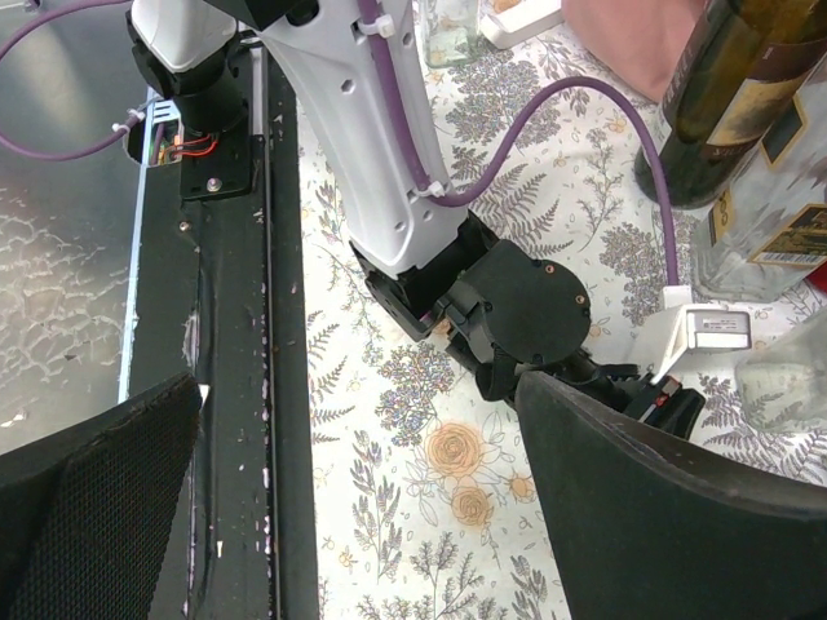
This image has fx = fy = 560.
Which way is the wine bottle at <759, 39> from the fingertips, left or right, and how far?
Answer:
Relative to the jaws, the side-to-side position of the wine bottle at <759, 39> is 23.0 cm right.
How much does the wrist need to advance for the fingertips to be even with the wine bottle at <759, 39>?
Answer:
For the fingertips to be even with the wine bottle at <759, 39>, the arm must advance 24.8 cm.
